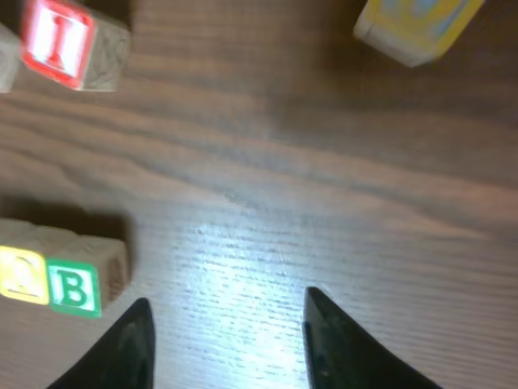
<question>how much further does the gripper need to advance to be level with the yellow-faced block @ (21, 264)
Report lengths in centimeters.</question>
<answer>Approximately 7.7 centimeters.</answer>
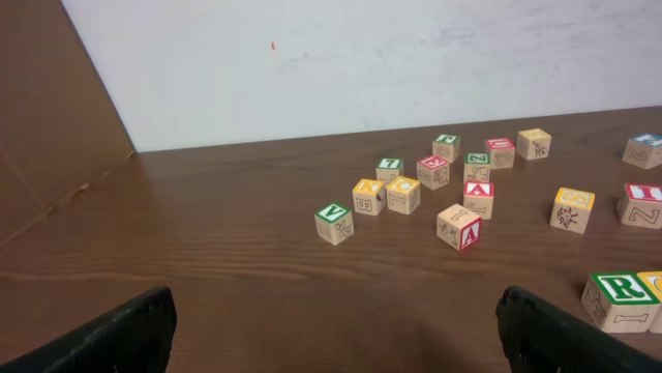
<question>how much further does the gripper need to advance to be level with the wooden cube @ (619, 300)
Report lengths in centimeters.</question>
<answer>Approximately 10.0 centimeters.</answer>
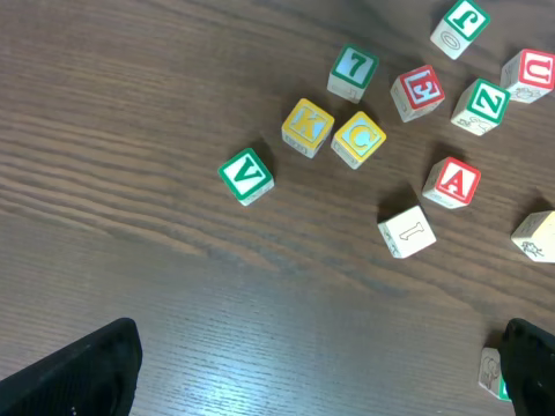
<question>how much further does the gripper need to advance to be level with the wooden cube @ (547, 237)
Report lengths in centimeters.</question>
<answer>Approximately 17.6 centimeters.</answer>
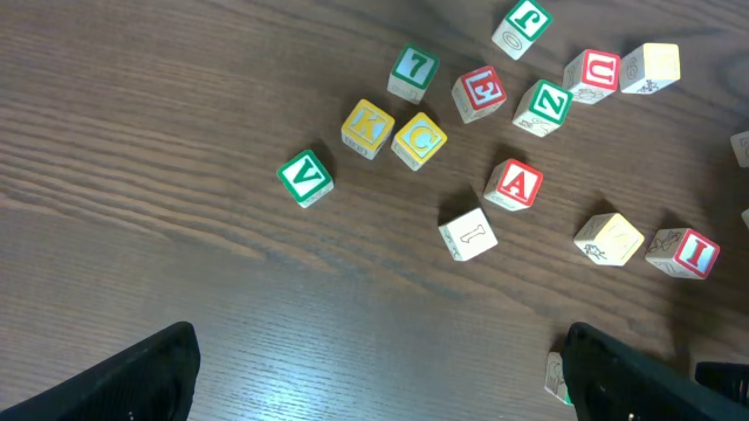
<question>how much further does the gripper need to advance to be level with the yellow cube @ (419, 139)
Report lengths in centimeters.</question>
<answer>Approximately 20.7 centimeters.</answer>
